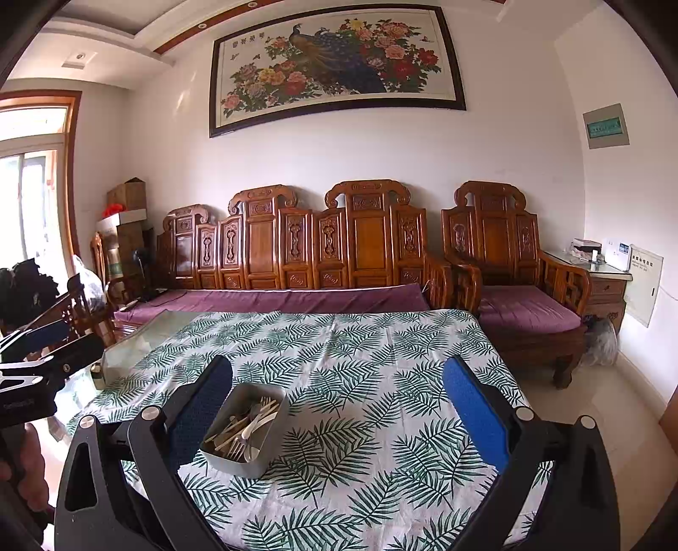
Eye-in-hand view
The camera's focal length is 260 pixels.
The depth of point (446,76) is 120 centimetres.
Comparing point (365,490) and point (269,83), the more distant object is point (269,83).
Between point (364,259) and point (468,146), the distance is 102 centimetres.
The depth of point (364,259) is 158 centimetres.
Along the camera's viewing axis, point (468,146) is 136 centimetres out.
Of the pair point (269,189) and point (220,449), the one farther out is point (269,189).
